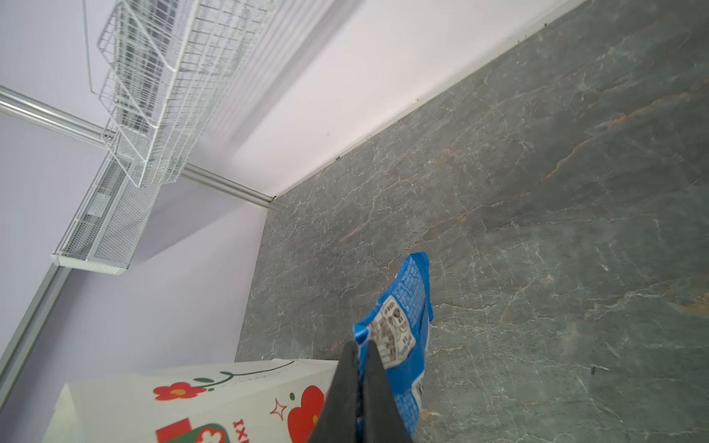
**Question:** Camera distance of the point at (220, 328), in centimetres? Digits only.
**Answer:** 69.2

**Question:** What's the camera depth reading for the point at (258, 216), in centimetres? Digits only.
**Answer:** 83.8

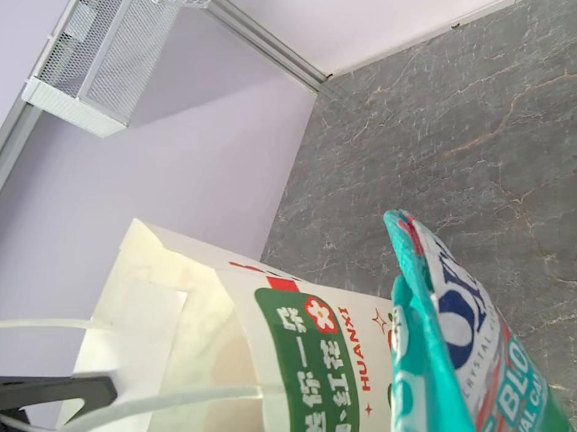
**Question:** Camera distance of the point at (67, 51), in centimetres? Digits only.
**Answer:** 70.5

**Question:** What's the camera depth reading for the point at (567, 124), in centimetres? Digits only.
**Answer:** 34.8

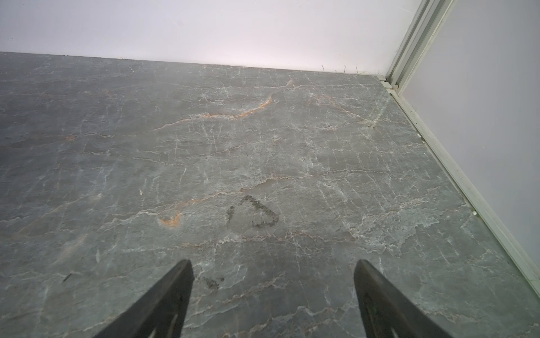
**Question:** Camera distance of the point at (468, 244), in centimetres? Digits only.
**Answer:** 18.0

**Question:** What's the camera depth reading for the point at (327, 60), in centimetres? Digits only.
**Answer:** 40.0

